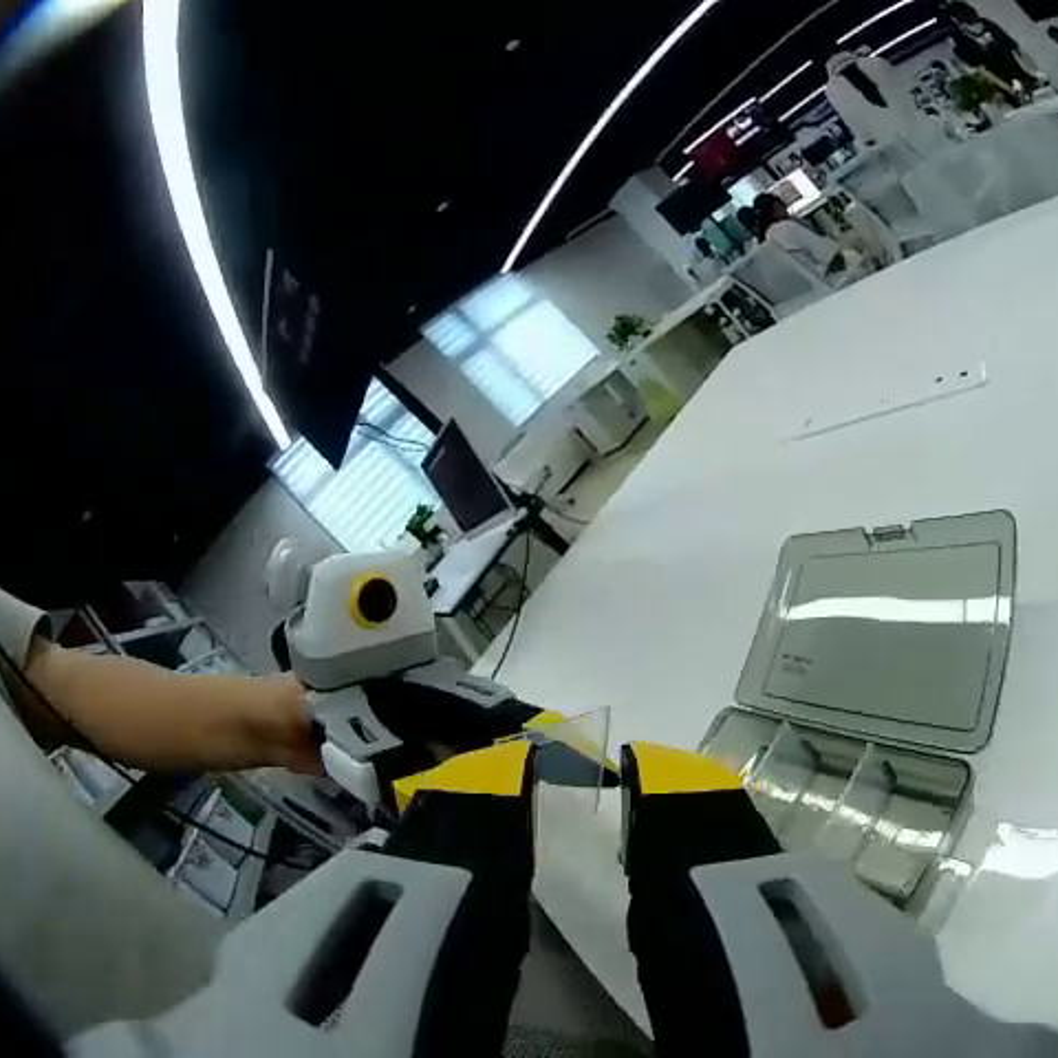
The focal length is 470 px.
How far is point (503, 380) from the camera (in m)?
4.637
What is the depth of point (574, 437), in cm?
480.3
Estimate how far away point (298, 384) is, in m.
0.928
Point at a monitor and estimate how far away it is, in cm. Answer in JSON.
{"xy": [461, 479], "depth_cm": 101.3}
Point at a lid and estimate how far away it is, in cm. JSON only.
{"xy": [882, 640], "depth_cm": 20.3}
